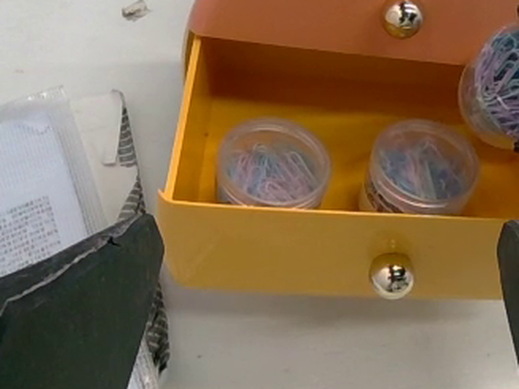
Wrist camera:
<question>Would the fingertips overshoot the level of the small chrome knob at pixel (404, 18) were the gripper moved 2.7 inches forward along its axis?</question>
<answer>no</answer>
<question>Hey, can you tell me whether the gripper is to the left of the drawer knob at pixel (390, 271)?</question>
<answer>yes</answer>
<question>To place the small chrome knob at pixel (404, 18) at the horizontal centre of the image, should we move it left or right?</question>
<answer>left</answer>
